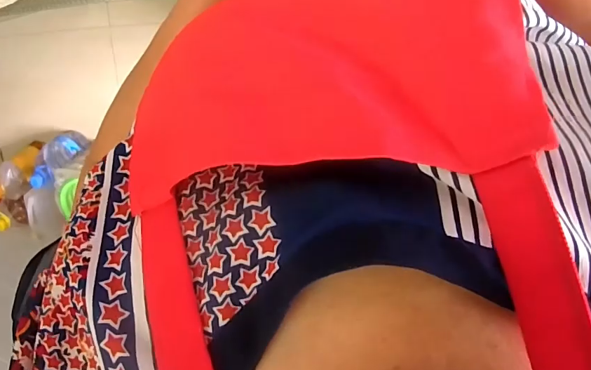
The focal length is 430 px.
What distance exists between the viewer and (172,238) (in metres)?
0.176

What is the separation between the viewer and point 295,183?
0.168 m

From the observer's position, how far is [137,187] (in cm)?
20.3

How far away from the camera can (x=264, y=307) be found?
0.150m

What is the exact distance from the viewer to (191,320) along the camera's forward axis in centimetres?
15.7

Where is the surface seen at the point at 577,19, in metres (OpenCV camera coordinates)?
(0.219, -0.113, 0.262)

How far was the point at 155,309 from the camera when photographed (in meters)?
0.165

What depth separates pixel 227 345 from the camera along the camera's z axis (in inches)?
5.86

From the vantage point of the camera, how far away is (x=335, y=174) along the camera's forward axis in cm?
16.1

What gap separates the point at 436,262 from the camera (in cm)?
13.0
